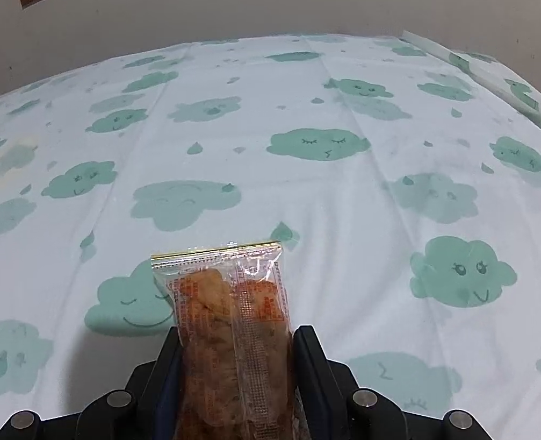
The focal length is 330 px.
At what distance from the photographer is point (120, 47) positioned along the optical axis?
3.408ft

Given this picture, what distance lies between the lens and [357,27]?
1.000 m

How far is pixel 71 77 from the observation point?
17.97 inches

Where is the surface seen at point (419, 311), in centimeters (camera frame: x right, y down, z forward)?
(6.8, 4.0, 13.5)

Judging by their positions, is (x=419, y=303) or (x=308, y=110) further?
(x=308, y=110)

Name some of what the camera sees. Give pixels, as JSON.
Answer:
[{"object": "clear snack bag", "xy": [233, 332]}]

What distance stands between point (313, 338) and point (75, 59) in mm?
1413

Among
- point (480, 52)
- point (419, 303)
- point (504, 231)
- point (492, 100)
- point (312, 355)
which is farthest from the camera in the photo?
point (480, 52)

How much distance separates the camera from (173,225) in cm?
18.0

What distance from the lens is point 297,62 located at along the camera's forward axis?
37.1cm

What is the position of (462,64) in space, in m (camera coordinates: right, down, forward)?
(0.274, -0.222, 0.372)

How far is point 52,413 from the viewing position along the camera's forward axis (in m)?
0.102

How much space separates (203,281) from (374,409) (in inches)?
3.04

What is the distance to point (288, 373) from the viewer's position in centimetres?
10.3

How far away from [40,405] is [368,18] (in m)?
1.264

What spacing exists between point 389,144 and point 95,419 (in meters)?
0.239

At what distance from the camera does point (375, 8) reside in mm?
945

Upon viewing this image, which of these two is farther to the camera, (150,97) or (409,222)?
(150,97)
